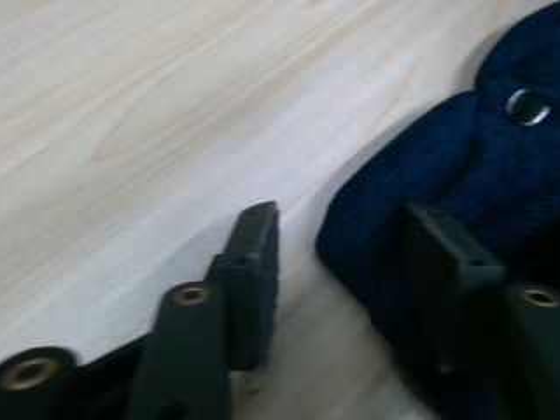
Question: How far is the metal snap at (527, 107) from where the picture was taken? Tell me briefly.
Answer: The metal snap at (527, 107) has a depth from the camera of 10.5 centimetres.

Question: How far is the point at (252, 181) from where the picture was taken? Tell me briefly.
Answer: The point at (252, 181) has a depth from the camera of 12.3 centimetres.

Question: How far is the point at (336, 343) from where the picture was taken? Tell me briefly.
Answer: The point at (336, 343) has a depth from the camera of 10.6 centimetres.

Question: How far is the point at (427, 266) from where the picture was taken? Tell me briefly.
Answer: The point at (427, 266) has a depth from the camera of 8.0 centimetres.

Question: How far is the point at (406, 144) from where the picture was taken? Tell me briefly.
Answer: The point at (406, 144) has a depth from the camera of 9.8 centimetres.

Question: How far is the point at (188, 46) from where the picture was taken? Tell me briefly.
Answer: The point at (188, 46) has a depth from the camera of 14.2 centimetres.

